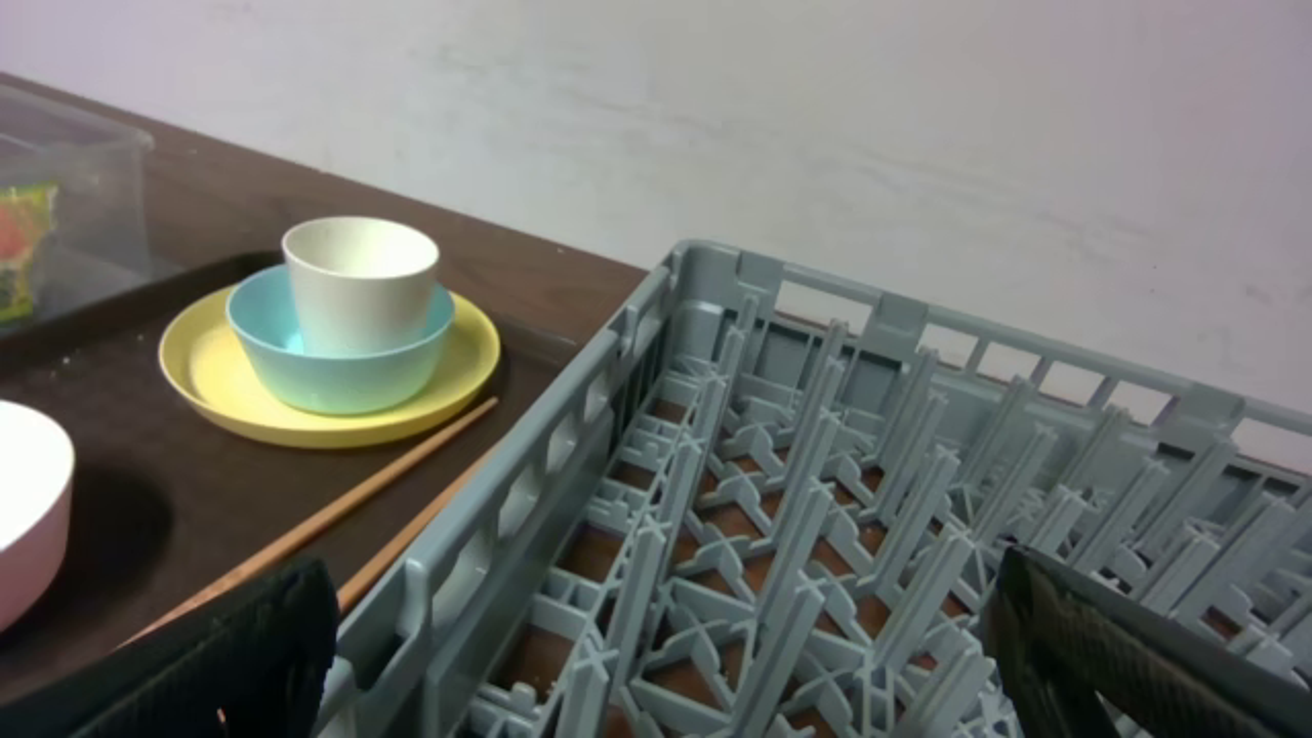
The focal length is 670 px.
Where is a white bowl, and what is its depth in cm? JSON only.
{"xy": [33, 439], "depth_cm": 26.3}
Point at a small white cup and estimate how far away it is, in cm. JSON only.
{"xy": [361, 259], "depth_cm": 36.9}
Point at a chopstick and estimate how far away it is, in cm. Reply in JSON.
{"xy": [298, 536], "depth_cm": 29.0}
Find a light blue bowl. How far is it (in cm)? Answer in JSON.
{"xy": [335, 386], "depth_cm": 34.5}
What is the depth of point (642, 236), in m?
0.62
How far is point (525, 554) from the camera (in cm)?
25.6
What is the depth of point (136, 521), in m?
0.28
